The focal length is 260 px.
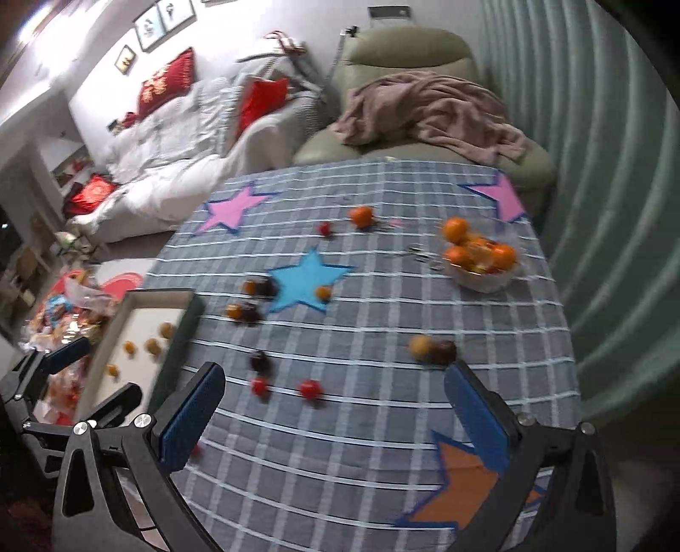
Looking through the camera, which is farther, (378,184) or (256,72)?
(256,72)

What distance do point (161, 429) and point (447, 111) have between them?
990 millimetres

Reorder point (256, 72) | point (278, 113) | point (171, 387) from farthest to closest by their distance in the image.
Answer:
point (256, 72) → point (278, 113) → point (171, 387)

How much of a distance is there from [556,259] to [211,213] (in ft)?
3.504

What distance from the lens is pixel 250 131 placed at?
2.795 ft

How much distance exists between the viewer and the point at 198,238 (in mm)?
509

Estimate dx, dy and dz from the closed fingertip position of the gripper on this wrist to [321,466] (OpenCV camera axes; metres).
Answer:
(-0.013, 0.133, 0.081)

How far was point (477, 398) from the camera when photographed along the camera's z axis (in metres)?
0.077

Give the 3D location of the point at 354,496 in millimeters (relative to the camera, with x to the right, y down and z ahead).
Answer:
(19, 190, 185)

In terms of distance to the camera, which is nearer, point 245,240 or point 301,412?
point 301,412

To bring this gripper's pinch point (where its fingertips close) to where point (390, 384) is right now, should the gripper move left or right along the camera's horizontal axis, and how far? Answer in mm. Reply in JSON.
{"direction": "right", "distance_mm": 57}

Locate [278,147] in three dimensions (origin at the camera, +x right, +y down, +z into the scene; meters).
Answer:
(-0.213, -0.550, 0.882)

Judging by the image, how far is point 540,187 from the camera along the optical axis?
0.633 m

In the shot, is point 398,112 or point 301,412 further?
point 398,112

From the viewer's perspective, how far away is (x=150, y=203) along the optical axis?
1.243m

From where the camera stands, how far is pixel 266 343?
312 millimetres

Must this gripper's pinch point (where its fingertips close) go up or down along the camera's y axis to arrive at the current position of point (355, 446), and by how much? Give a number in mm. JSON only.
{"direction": "down", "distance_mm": 113}

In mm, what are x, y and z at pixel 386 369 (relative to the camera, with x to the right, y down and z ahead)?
(56, 83, 263)

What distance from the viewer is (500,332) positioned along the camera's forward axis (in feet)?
0.845

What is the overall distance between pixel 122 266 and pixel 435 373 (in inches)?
93.57

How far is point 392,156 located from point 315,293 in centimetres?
63.3

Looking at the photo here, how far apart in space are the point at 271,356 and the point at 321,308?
0.286ft

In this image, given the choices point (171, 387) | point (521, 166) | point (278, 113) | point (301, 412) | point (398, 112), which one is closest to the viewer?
point (301, 412)

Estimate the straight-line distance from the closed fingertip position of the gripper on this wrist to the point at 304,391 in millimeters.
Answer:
141

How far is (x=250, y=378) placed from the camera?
0.286m

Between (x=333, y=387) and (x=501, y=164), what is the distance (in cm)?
83.5

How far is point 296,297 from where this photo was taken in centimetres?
34.9
